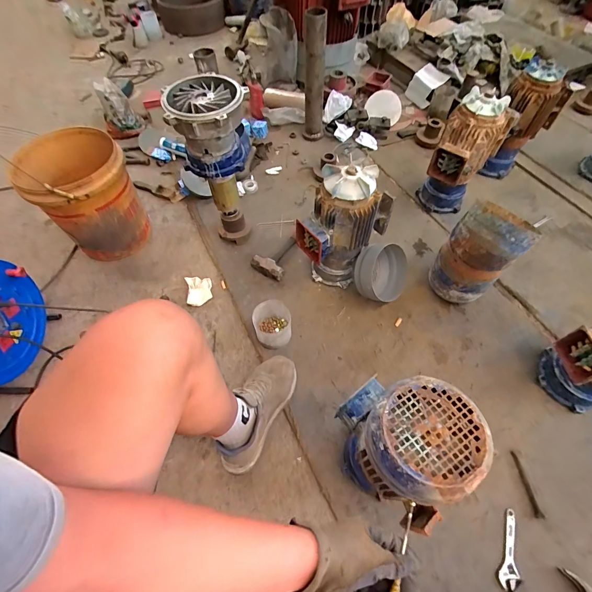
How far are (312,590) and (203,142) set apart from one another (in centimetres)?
90.5

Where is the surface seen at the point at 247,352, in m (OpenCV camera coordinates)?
(-0.147, 0.169, 0.982)

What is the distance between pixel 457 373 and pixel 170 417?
823 mm

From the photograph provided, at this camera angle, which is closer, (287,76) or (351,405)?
(351,405)

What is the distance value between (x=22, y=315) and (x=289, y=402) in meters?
0.781

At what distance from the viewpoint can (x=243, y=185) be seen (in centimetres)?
135.4

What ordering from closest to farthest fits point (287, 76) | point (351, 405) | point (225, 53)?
point (351, 405) < point (287, 76) < point (225, 53)

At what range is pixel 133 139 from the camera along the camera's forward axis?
161.7 centimetres

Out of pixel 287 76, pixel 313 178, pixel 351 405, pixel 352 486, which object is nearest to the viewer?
pixel 351 405

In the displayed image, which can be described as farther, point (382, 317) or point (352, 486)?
point (382, 317)

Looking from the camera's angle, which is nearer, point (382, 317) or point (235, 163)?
point (235, 163)

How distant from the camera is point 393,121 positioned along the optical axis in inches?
62.47

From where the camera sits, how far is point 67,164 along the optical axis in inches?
43.07

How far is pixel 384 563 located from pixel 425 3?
2848mm

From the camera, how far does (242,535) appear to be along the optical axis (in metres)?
0.377

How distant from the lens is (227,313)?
1071mm

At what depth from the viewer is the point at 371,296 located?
973 millimetres

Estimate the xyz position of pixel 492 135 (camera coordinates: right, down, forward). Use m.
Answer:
(0.610, -0.499, 1.016)

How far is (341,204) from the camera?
0.820 meters

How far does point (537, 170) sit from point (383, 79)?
0.877 metres

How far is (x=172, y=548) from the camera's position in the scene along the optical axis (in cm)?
34.2

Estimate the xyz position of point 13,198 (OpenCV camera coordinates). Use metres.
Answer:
(-1.169, -0.404, 1.357)

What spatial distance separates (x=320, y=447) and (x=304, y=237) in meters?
0.567
